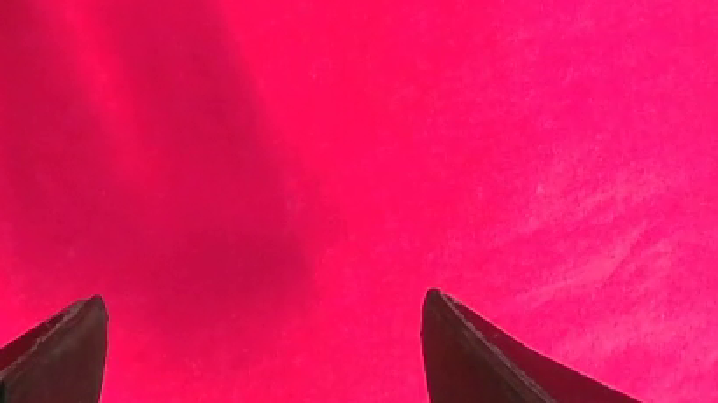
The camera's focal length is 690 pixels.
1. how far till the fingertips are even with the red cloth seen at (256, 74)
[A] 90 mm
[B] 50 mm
B
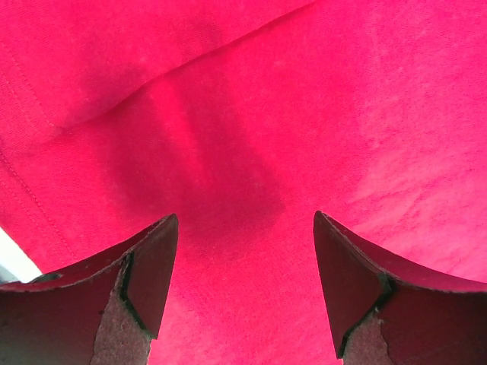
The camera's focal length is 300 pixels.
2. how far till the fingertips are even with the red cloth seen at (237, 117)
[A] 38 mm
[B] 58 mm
A
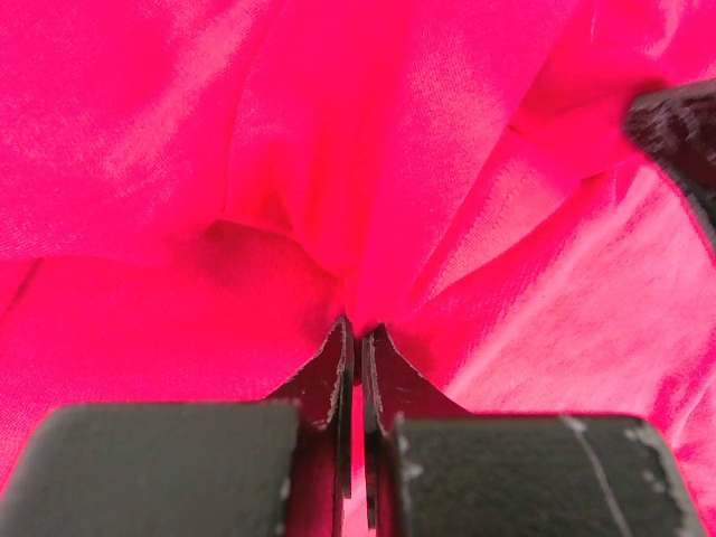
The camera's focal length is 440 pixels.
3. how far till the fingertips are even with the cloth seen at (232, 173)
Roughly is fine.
18 mm.
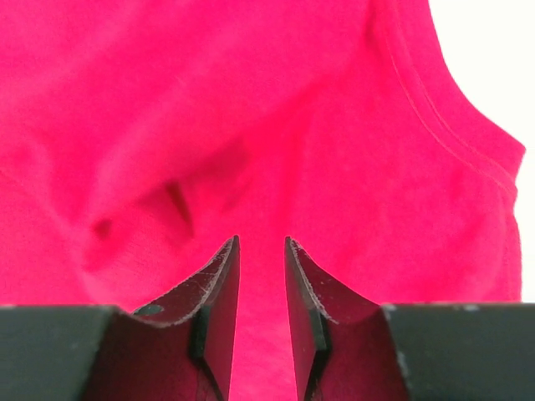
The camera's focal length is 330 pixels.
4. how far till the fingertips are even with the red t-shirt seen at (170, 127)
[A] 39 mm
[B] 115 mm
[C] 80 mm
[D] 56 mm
D
